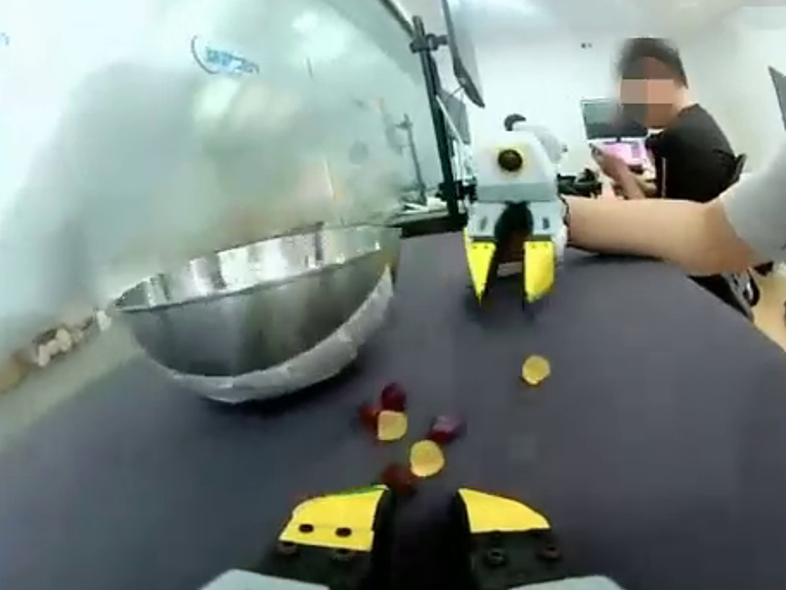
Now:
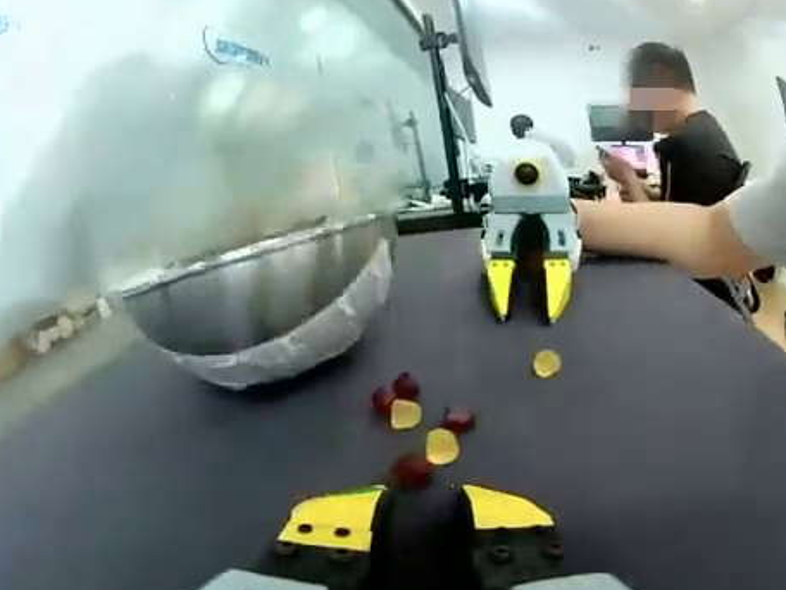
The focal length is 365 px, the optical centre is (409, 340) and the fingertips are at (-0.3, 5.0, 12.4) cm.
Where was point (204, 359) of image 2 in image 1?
[202, 380]
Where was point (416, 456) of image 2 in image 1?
[401, 467]
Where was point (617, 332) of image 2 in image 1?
[611, 333]
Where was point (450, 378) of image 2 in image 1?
[438, 386]
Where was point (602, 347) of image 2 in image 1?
[595, 350]
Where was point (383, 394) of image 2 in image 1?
[370, 406]
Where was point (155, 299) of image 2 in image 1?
[154, 318]
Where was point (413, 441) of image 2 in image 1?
[399, 452]
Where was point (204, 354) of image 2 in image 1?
[202, 374]
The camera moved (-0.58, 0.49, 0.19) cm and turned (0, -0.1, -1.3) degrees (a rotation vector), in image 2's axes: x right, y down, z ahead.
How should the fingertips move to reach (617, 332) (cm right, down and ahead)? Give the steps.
In image 1: (611, 333)
Lens distortion: too large to triangulate
Depth by eye ≈ 23.5 cm
Right of the camera ≈ 15.2 cm
Down from the camera ≈ -0.6 cm
From the fingertips = (right, down, depth) - fingertips = (15.2, -0.6, 23.5) - (-0.3, 5.0, 12.4) = (15.5, -5.6, 11.1) cm
Between the fingers? no
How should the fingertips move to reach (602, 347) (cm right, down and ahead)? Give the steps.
In image 1: (595, 350)
Lens distortion: too large to triangulate
Depth by eye ≈ 21.9 cm
Right of the camera ≈ 12.9 cm
Down from the camera ≈ 0.5 cm
From the fingertips = (right, down, depth) - fingertips = (12.9, 0.5, 21.9) - (-0.3, 5.0, 12.4) = (13.2, -4.5, 9.5) cm
Between the fingers? no
